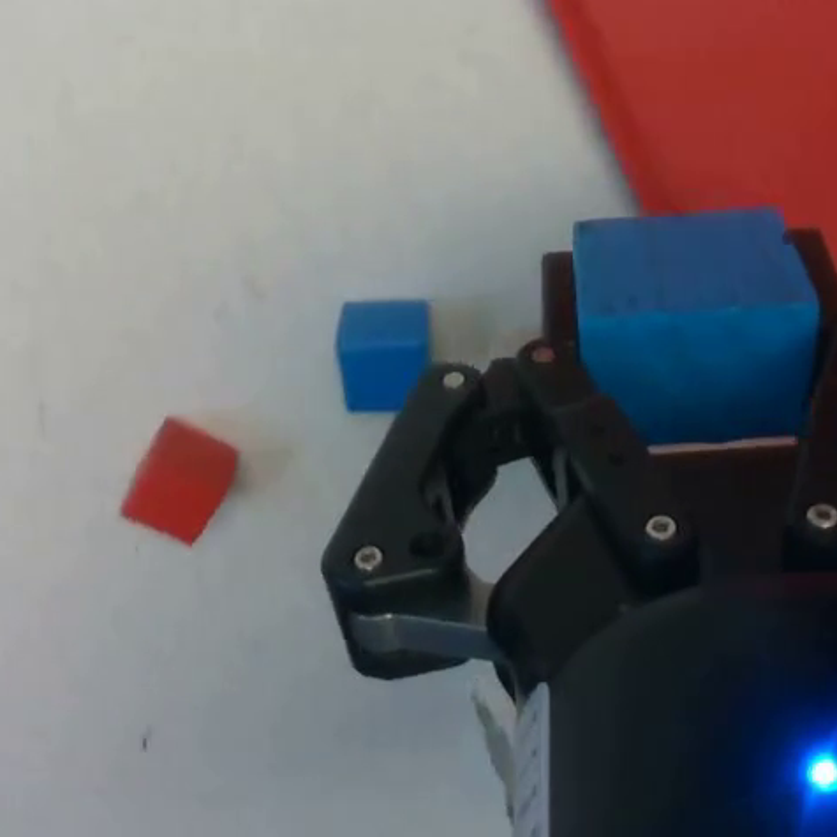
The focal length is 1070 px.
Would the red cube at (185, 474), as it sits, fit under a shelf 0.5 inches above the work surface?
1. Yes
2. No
2
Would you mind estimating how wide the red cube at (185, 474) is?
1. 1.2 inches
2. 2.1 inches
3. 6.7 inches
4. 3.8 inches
1
